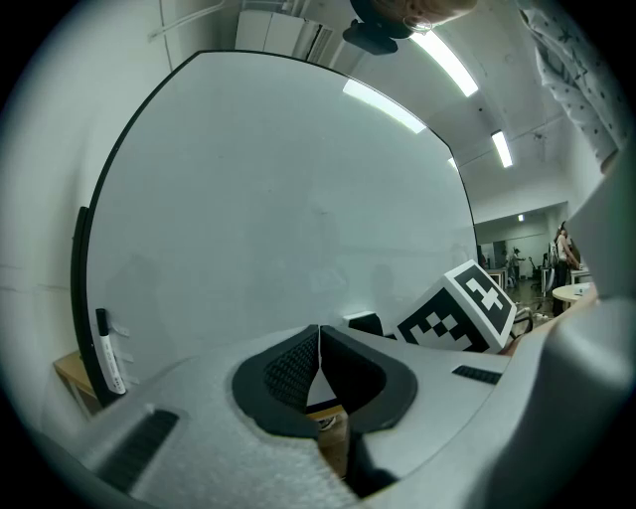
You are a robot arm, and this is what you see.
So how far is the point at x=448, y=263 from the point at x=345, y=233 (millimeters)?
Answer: It's about 379 mm.
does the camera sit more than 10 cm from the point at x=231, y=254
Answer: Yes.
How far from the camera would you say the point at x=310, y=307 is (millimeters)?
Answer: 211 mm.
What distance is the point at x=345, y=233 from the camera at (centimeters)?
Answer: About 24.4 cm.
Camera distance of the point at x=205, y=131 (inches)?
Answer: It's about 6.9 in away.
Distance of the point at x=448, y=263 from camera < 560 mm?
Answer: Yes.
